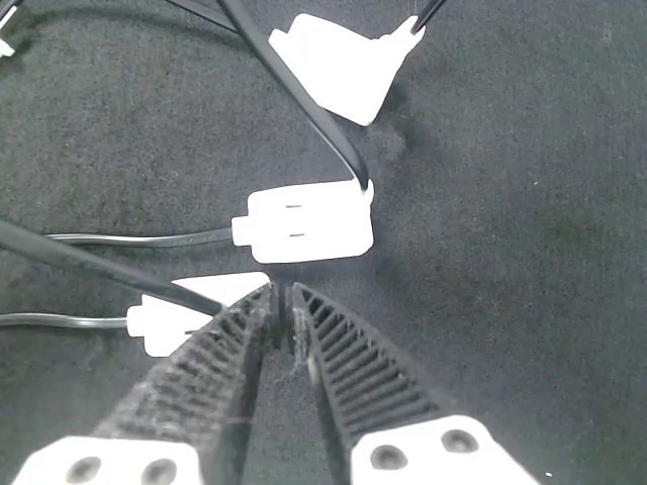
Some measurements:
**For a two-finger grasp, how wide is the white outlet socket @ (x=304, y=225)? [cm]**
approximately 3.0 cm

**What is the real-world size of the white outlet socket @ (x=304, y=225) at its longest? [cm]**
approximately 5.6 cm

